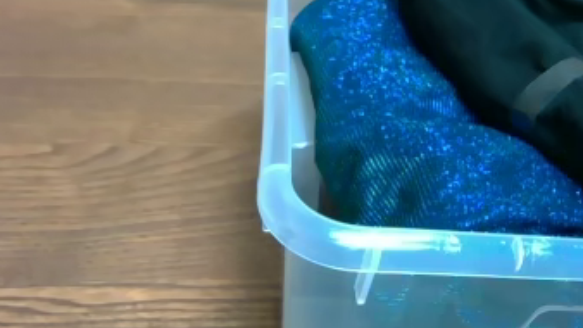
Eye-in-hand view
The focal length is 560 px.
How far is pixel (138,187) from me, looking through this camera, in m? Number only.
0.361
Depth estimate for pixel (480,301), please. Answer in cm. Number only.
17.4
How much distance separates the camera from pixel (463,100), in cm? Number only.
23.0
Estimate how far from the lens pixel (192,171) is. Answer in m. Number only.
0.379
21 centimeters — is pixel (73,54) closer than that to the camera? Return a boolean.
False
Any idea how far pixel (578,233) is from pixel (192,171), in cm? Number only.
26.2
